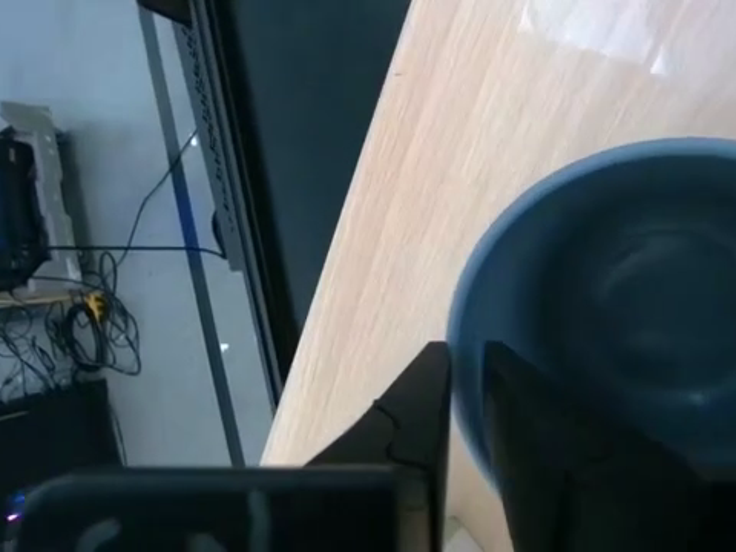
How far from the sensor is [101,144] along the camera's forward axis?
214.5 cm

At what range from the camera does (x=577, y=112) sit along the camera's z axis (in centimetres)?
17.5

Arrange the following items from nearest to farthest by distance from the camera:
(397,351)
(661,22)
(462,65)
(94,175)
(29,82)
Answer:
(661,22), (462,65), (397,351), (94,175), (29,82)

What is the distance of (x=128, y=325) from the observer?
2128 mm

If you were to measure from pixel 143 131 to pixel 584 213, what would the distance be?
2.147 m

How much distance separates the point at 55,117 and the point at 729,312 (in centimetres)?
272.9

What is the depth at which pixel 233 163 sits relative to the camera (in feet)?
1.527

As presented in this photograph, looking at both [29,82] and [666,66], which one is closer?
[666,66]

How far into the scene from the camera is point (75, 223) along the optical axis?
2.290 m

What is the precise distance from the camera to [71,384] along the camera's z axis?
2.271m

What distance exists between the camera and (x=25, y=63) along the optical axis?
2425mm

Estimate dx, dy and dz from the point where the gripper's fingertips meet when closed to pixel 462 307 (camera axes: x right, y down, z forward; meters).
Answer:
(-0.001, -0.013, 0.001)

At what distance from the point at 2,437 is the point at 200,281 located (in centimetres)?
98.3

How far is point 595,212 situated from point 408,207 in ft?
0.338

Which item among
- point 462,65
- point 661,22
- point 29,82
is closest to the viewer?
point 661,22

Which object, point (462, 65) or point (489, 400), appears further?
point (462, 65)

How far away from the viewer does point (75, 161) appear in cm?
225.8

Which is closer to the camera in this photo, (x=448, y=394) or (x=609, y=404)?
(x=448, y=394)

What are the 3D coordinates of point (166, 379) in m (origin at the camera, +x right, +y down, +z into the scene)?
(-0.777, 0.404, 2.015)

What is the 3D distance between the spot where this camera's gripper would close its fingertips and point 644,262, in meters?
0.064

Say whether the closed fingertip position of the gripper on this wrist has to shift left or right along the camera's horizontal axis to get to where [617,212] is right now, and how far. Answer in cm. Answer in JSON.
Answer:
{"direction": "right", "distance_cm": 4.4}

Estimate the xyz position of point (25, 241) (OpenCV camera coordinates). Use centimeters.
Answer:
(-130.7, -13.1, 204.3)

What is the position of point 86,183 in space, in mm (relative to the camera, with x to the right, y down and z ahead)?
(-1179, -391, 2226)

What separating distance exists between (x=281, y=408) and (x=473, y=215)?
144 millimetres

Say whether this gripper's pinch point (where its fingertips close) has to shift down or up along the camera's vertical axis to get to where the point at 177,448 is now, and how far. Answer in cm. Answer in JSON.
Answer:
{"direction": "down", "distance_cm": 65.6}

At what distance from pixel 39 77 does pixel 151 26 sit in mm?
803

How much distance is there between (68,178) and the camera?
2.304m
